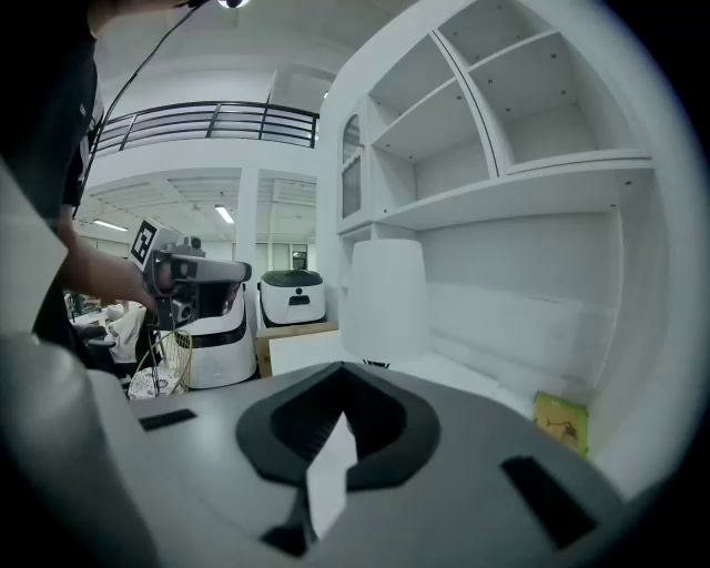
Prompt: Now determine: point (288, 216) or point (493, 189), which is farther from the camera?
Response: point (288, 216)

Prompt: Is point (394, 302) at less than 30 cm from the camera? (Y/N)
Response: Y

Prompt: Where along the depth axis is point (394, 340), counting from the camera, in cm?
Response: 22.0

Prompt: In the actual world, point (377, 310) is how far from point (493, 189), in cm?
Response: 31.9

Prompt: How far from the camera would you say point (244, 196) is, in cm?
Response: 167.6

